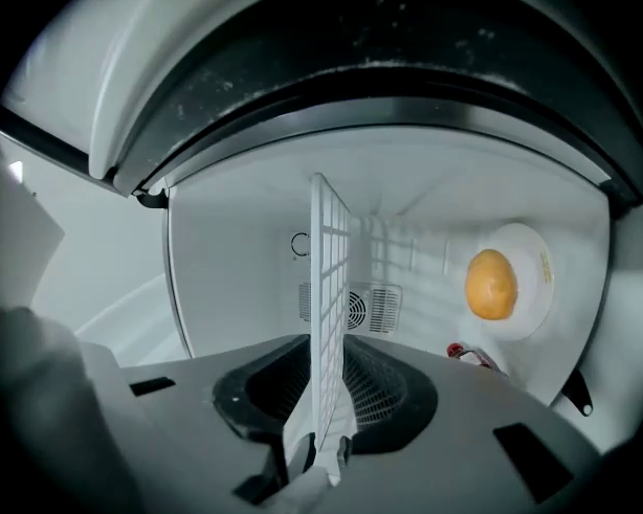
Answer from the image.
Operator: Is point x=442, y=244 less than 0.6 m out from the lens?
Robot: Yes.
Operator: For this image, determine the depth of point x=353, y=239. Give it in m.
Robot: 0.298 m.
Operator: What's the camera's distance to point x=259, y=295, in m?
Robot: 0.279 m.
